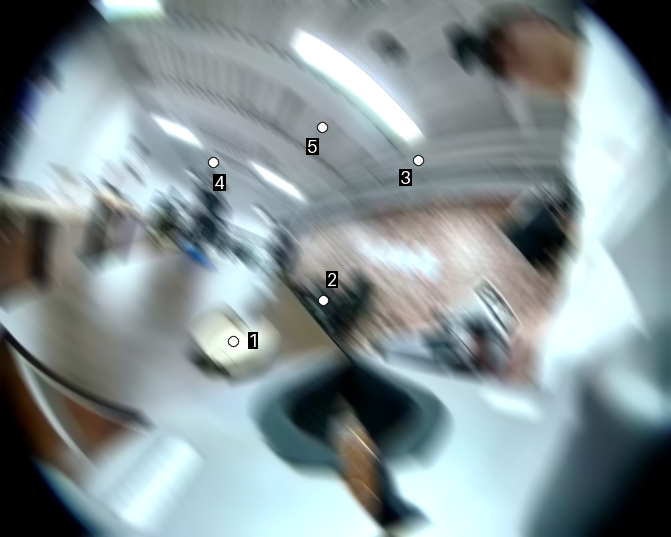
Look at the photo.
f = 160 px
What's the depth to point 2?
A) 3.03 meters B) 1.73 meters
B)
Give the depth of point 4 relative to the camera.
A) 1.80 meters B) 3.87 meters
B)
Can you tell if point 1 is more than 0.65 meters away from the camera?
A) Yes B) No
B)
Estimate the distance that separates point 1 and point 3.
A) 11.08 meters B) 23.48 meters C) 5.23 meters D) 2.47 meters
D)
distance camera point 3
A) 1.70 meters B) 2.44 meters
A)
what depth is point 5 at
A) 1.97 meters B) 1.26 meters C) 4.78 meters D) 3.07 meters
A)
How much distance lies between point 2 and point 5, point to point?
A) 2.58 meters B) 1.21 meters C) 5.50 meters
A)
